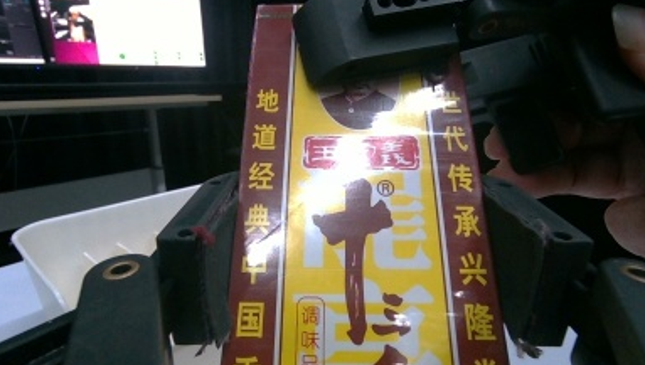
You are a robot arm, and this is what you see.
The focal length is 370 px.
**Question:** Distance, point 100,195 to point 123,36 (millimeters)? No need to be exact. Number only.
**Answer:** 707

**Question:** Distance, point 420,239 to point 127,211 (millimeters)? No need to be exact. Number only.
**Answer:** 292

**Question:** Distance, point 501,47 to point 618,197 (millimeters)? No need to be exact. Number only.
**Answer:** 72

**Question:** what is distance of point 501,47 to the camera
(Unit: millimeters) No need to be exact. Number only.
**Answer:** 138

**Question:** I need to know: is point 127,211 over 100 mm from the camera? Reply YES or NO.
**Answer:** YES

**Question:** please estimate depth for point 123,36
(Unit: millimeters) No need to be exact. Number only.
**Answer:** 1426

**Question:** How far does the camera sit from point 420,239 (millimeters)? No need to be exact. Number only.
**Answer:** 75

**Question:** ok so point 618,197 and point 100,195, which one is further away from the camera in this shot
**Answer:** point 100,195

